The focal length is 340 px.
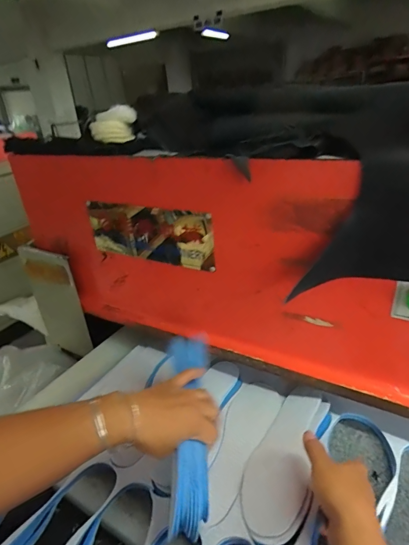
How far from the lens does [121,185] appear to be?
0.626 meters

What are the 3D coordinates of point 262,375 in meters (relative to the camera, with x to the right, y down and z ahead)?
(0.106, 0.188, 0.623)

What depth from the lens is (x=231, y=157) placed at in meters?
0.477

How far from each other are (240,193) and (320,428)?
1.220ft

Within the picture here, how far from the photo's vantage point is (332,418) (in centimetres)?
54.2

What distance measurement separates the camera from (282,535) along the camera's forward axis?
1.271ft

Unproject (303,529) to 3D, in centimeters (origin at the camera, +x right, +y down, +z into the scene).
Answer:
(11.1, 28.9, 38.4)

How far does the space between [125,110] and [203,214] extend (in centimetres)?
25.8

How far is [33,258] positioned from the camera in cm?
76.1

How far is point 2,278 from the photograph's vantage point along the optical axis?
3.468 ft

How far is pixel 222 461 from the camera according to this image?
19.61 inches

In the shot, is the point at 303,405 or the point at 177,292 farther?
the point at 177,292

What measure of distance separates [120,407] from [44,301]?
856 millimetres

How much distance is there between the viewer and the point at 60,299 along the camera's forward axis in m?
1.136

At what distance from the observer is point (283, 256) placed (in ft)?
1.637

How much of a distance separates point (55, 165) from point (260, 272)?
0.427 meters

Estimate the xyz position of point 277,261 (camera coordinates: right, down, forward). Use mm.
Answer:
(108, -16, 511)

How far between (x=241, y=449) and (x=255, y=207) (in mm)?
358

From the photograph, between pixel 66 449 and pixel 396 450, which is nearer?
pixel 66 449

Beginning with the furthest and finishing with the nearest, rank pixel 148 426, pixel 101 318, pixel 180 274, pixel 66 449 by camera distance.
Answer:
1. pixel 101 318
2. pixel 180 274
3. pixel 148 426
4. pixel 66 449

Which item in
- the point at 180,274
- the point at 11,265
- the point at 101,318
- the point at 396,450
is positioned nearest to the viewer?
the point at 396,450

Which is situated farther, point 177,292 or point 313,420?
point 177,292

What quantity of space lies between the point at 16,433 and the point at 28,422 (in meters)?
0.014
